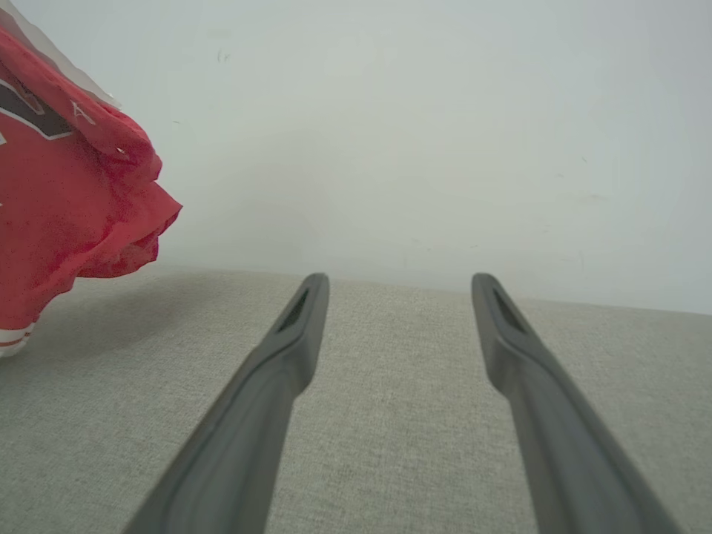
The surface at (523, 266) has a depth from the camera of 54 centimetres.
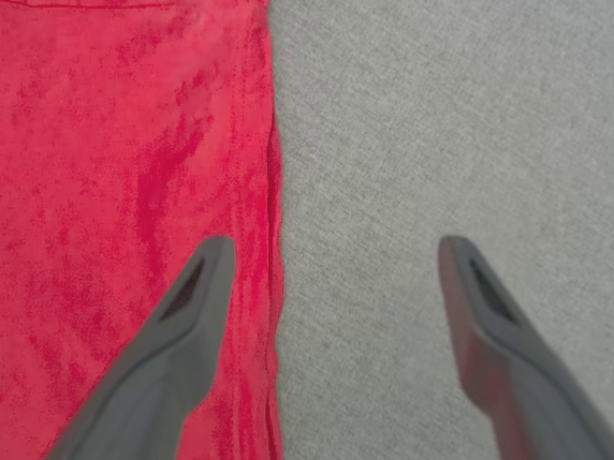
The surface at (448, 76) has a depth from the camera of 26 centimetres.
